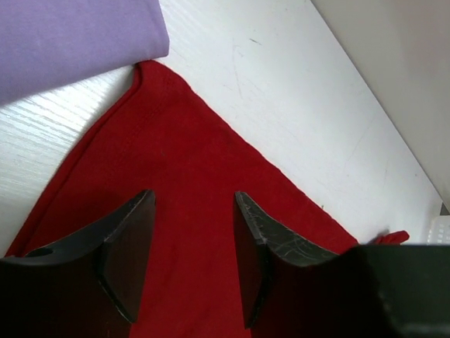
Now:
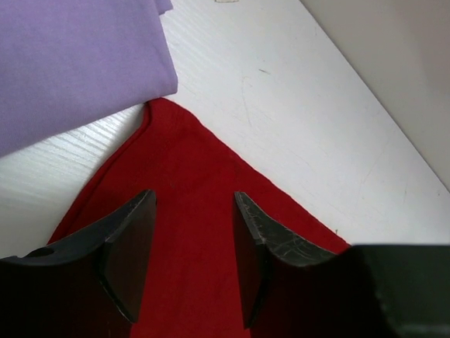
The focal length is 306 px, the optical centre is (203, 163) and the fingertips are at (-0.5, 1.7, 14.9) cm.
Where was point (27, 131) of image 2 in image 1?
[9, 84]
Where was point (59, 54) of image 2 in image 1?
[43, 1]
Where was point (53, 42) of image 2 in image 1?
out of view
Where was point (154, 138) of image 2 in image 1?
[145, 102]
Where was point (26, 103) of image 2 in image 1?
[8, 52]
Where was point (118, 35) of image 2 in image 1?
out of view
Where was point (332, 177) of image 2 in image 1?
[319, 153]
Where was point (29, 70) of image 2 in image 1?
[11, 14]
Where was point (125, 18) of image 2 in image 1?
out of view
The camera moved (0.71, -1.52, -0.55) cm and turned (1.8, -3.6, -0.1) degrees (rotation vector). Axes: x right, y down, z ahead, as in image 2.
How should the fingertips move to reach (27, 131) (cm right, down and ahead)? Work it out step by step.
Match in image 1: (9, 84)
Lens distortion: small
Corrected for the turn = (9, 84) rotated by (-1.8, 3.6, 0.1) degrees = (36, 97)
Parallax in y = 97 - 131 = -34 px
Pixels from centre = 97 - 163 = -66 px
Depth = (focal length · move down - pixels from centre · move ahead) / parallax = (306 · (-1.52) - (-66) · (-0.55)) / (-34) = (-465.12 - 36.3) / (-34) = -501.42 / (-34) = 14.7 cm
Right of the camera ≈ -8.6 cm
Down from the camera ≈ -1.6 cm
Offset = (right, down, depth) - fingertips = (-8.6, -1.6, 14.7) - (-0.5, 1.7, 14.9) = (-8.1, -3.3, -0.2) cm
Between the fingers? no
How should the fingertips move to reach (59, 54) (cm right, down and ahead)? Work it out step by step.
Match in image 1: (43, 1)
Lens distortion: small
Corrected for the turn = (43, 1) rotated by (-1.8, 3.6, 0.1) degrees = (69, 17)
Parallax in y = 17 - 54 = -37 px
Pixels from centre = 17 - 163 = -146 px
Depth = (focal length · move down - pixels from centre · move ahead) / parallax = (306 · (-1.52) - (-146) · (-0.55)) / (-37) = (-465.12 - 80.3) / (-37) = -545.42 / (-37) = 14.7 cm
Right of the camera = (x - centre x) · depth / focal length = (59 - 203) · 14.7 / 306 = -6.9 cm
Down from the camera = (y - centre y) · depth / focal length = (54 - 163) · 14.7 / 306 = -5.2 cm
Offset = (right, down, depth) - fingertips = (-6.9, -5.2, 14.7) - (-0.5, 1.7, 14.9) = (-6.4, -6.9, -0.2) cm
Between the fingers? no
